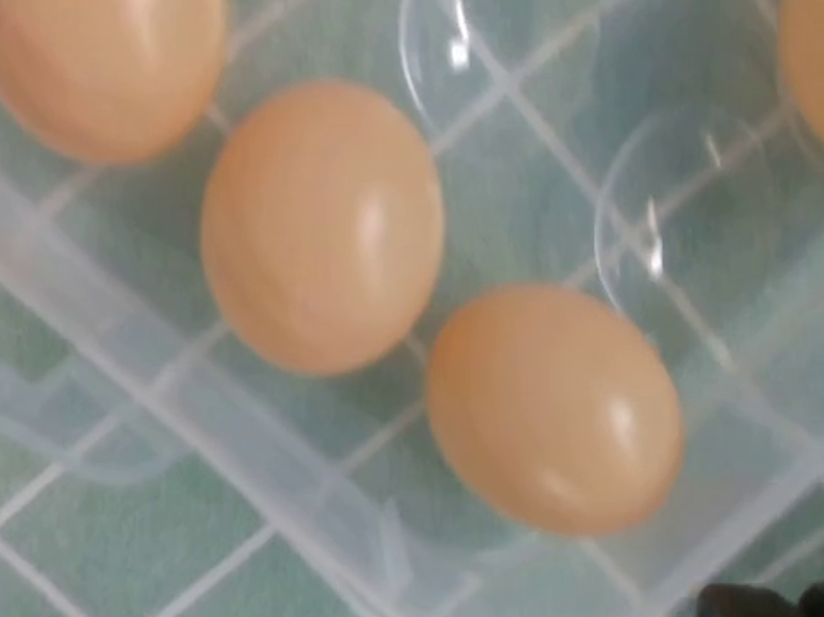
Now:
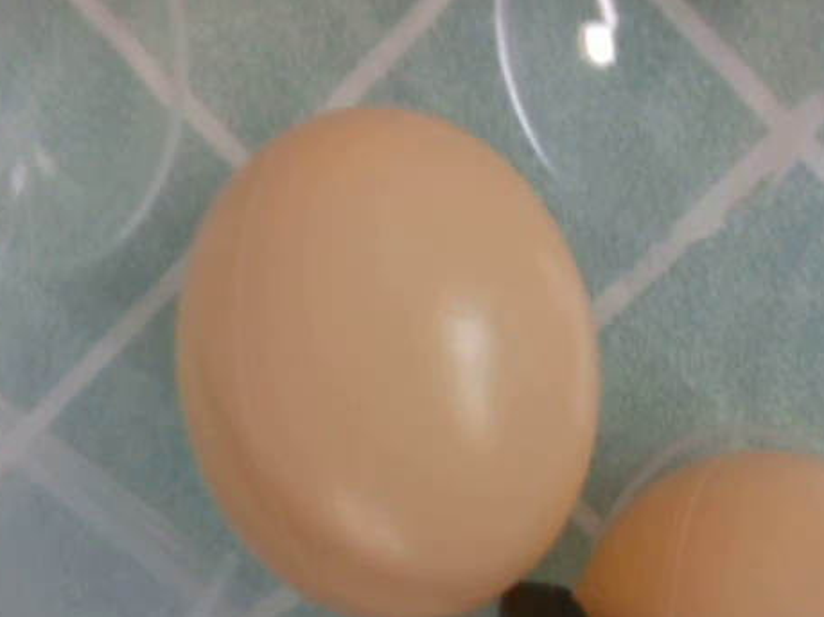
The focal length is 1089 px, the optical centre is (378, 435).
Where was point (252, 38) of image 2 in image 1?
out of view
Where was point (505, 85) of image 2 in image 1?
out of view
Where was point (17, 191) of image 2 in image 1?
out of view
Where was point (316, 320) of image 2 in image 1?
out of view
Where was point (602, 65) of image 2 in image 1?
out of view
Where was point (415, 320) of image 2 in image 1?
out of view
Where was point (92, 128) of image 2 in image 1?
out of view
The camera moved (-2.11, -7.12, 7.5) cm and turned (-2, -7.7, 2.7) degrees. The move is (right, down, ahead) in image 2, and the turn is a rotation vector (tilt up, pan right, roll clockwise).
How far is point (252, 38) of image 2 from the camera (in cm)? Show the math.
In image 1: out of view, so can't triangulate
Depth ~ 13.2 cm
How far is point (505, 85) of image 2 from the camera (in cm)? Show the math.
In image 1: out of view, so can't triangulate
Depth ~ 13.0 cm
